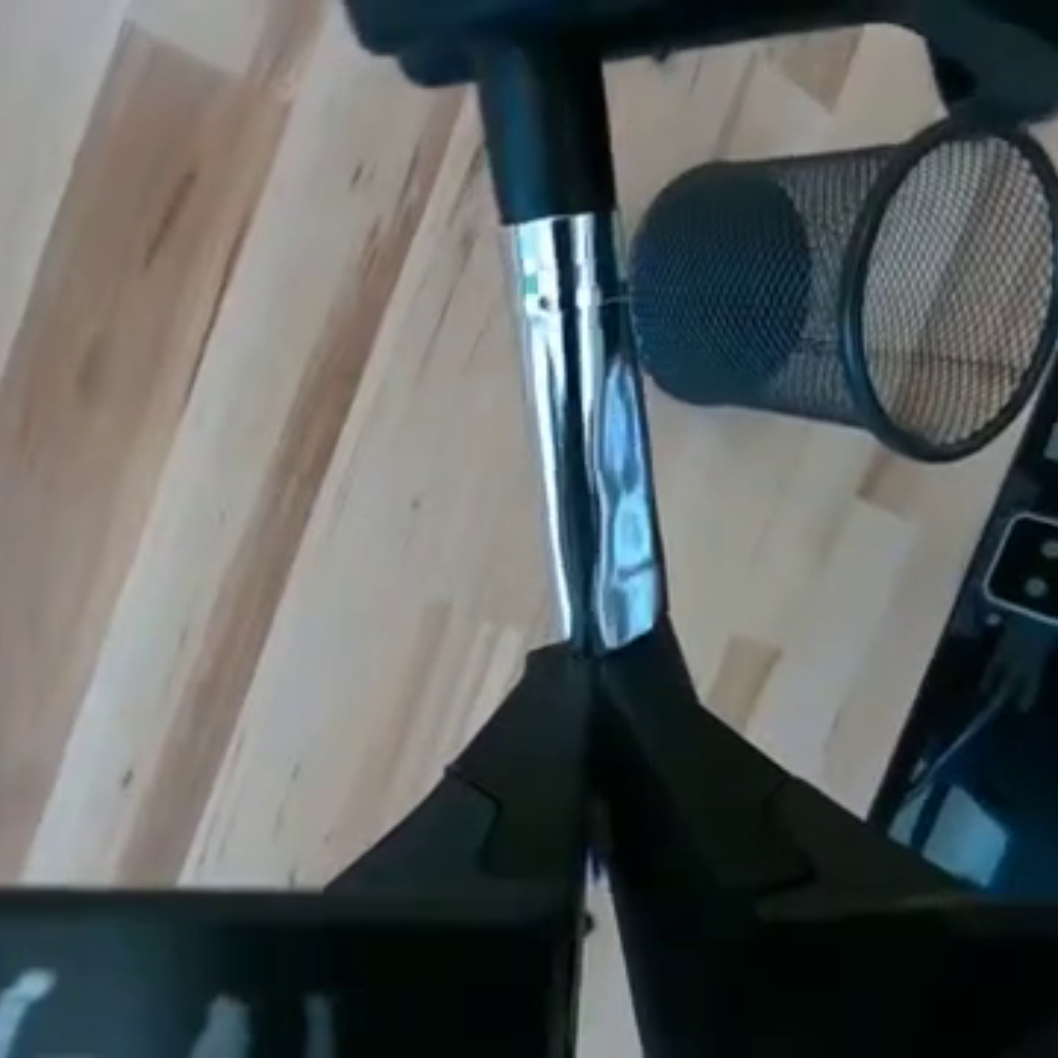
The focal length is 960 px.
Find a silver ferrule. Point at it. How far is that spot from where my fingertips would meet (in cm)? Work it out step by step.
Where the fingertips would meet: at (605, 706), depth ≈ 11.0 cm
Silver ferrule: at (565, 265), depth ≈ 8.9 cm
Forward = object depth - fingertip depth = 8.9 - 11.0 = -2.1 cm
Right of the fingertips ≈ -0.6 cm
Down from the fingertips ≈ -4.5 cm
Distance = √(forward² + right² + down²) = √((-2.1)² + (-0.6)² + (-4.5)²) = 5.0 cm
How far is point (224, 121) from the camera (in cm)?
23.7
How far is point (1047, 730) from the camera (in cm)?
44.6
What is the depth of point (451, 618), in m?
0.305
